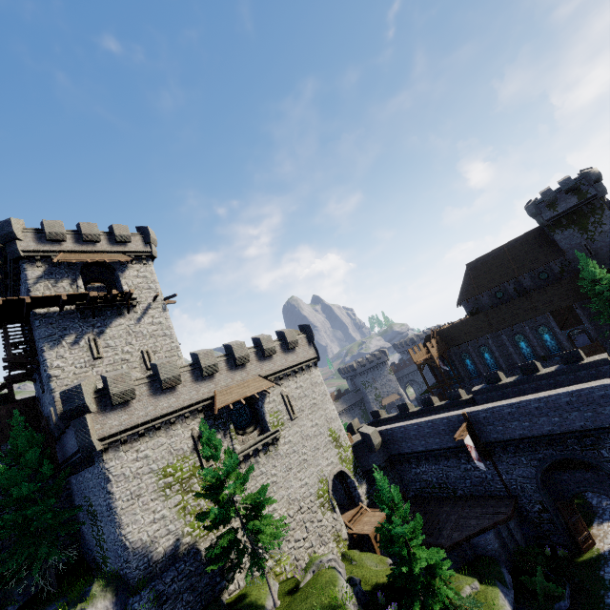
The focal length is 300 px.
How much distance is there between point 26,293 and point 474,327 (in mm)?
54042

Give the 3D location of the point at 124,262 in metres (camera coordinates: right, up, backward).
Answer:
(-17.21, 4.04, -29.06)

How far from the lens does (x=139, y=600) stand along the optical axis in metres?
15.6

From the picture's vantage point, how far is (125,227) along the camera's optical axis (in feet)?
97.0

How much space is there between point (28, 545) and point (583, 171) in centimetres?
6560

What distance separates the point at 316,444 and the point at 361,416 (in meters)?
55.1

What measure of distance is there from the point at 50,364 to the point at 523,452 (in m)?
36.1

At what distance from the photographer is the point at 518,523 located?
23.5 metres

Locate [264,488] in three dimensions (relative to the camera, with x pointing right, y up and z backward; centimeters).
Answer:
(-239, -1084, -1802)

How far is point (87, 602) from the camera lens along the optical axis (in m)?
15.2

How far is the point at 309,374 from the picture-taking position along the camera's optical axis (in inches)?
1201

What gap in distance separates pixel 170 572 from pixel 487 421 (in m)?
24.1

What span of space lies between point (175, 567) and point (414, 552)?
14.1m

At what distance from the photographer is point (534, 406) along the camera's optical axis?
22250 millimetres

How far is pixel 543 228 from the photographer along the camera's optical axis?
44594mm

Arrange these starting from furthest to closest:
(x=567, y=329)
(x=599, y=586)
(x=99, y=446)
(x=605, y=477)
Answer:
(x=567, y=329), (x=605, y=477), (x=599, y=586), (x=99, y=446)

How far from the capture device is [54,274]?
24.9 meters

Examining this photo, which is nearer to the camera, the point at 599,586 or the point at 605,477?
the point at 599,586

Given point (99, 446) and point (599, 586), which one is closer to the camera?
point (99, 446)

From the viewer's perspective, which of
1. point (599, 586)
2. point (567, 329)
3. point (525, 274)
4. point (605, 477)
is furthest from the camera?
point (525, 274)

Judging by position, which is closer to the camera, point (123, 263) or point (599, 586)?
point (599, 586)

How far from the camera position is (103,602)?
15.4 m

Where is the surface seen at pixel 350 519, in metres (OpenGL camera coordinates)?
(3.93, -18.67, -26.50)
